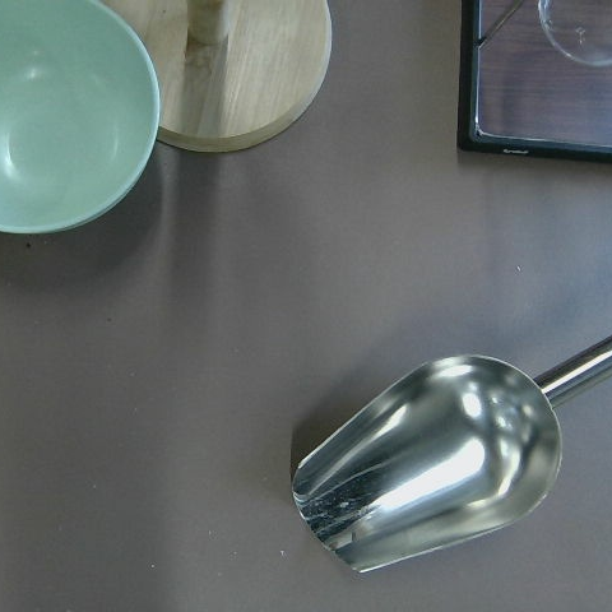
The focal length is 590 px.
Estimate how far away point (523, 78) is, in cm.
41.3
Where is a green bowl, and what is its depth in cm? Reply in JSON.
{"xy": [24, 110], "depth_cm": 39.8}
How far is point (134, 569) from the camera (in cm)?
36.9
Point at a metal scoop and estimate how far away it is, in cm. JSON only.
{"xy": [432, 458], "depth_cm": 35.8}
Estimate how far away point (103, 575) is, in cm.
36.7
